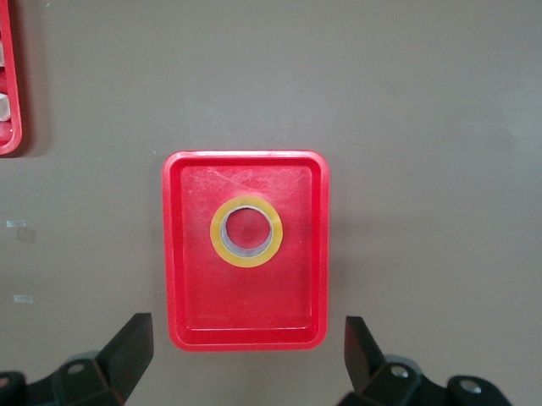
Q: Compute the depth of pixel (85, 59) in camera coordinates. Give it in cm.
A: 52.4cm
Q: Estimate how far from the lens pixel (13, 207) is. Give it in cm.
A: 54.5cm
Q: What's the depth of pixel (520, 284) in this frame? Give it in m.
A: 0.578m
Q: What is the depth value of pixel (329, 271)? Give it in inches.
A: 22.4in
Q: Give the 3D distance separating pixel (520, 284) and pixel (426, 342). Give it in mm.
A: 196mm
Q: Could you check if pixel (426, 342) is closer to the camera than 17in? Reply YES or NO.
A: NO
